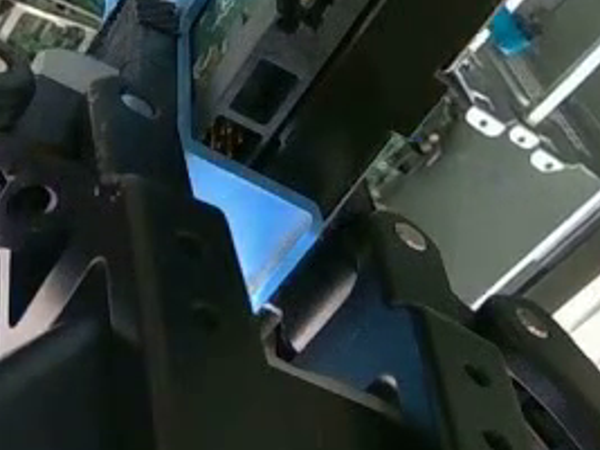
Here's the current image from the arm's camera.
Input: Is pixel 392,381 less than 0.04 m away from where the picture was taken?
Output: No
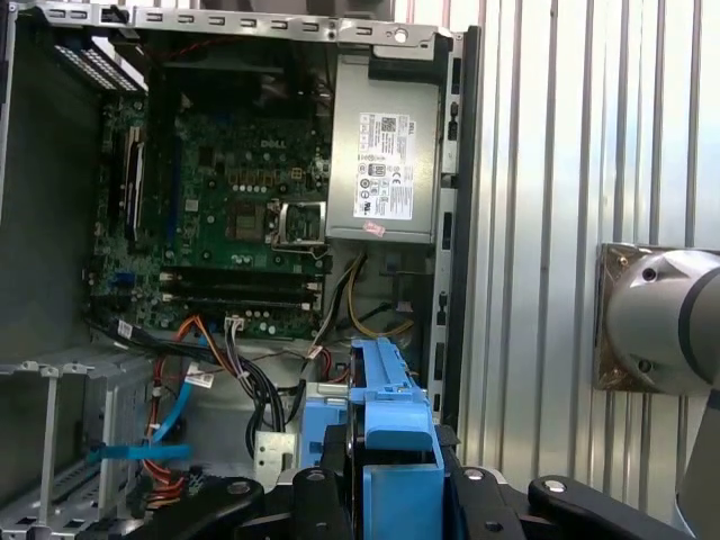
Input: Is pixel 140,423 less than 0.6 m away from where the picture was taken?
Output: Yes
